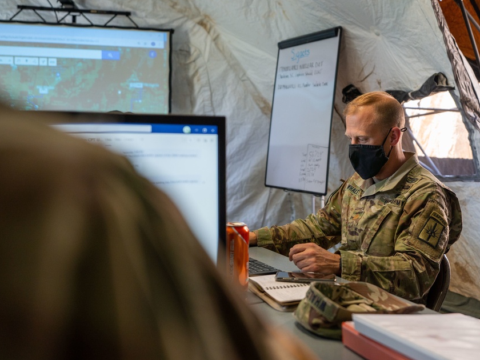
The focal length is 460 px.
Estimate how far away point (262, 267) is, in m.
1.377
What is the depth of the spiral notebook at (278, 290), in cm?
113.7
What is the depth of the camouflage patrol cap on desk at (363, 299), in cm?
91.5
